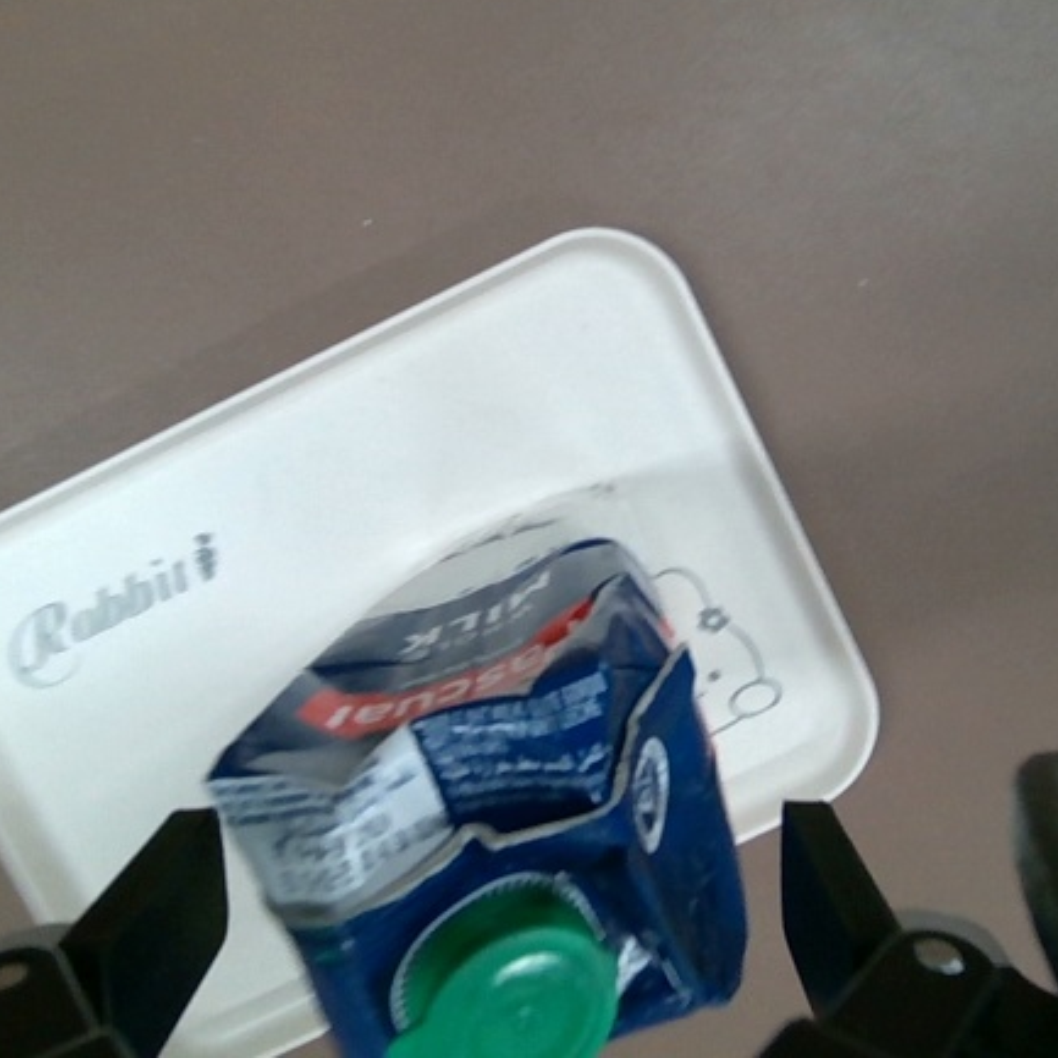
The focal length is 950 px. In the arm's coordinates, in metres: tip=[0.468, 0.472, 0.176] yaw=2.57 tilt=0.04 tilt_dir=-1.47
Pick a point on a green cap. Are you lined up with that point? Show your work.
Green cap: at (519, 985)
Where the gripper would land: (503, 819)
Error right in the picture ≈ 0.005 m
Error up in the picture ≈ -0.013 m
Picture right, in the arm's axes = (cos(yaw), sin(yaw)) = (cos(2.57), sin(2.57)) = (-0.841, 0.541)
Picture up, in the arm's axes = (-sin(yaw), cos(yaw)) = (-0.541, -0.841)
Move = error right × picture right + error up × picture up = 0.005 × (-0.841, 0.541) + (-0.013) × (-0.541, -0.841) = (0.003, 0.014) m
New position = tip + move = (0.468, 0.472) + (0.003, 0.014) = (0.471, 0.486) m
Length of the move = √(0.003² + 0.014²) = 0.014 m
Lined up (within 0.02 m)? 0.014 < 0.02, so yes
